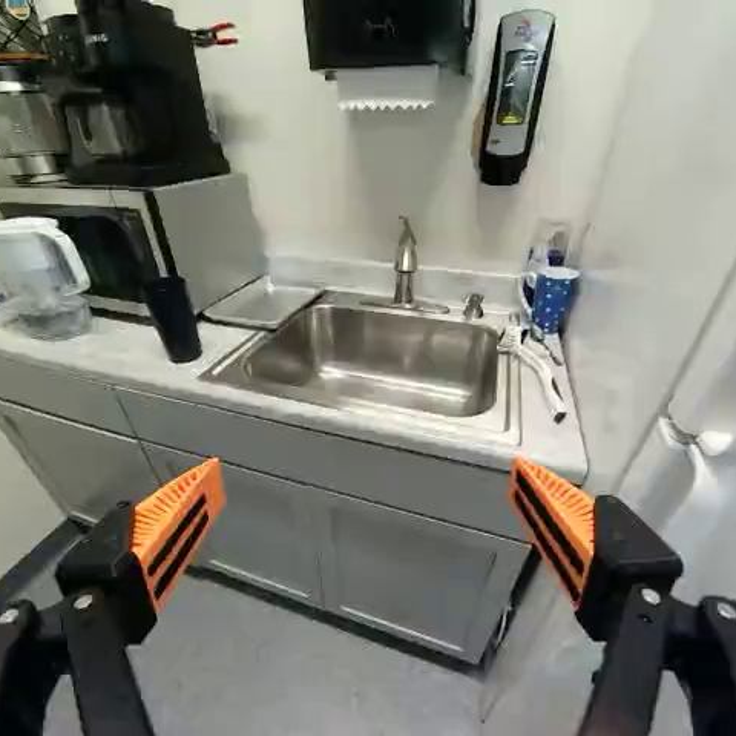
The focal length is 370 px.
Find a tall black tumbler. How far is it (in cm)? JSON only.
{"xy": [178, 322], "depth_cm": 77.1}
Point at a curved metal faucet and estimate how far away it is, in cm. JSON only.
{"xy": [407, 264], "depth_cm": 97.6}
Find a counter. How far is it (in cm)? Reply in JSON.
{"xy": [111, 350], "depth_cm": 87.1}
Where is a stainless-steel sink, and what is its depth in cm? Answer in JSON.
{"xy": [365, 362], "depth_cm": 112.8}
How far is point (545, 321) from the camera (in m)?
0.897
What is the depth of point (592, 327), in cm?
67.4
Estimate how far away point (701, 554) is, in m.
0.351
